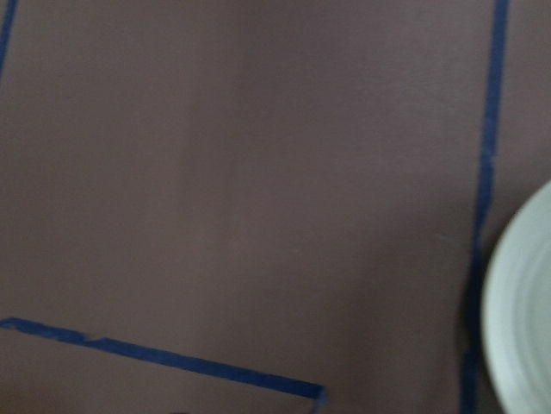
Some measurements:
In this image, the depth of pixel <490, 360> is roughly 9.2 inches.
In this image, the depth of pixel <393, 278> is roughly 10.8 inches.
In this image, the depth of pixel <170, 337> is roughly 11.6 inches.
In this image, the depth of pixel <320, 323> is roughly 11.0 inches.
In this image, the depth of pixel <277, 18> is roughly 12.3 inches.
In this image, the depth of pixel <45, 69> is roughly 13.4 inches.
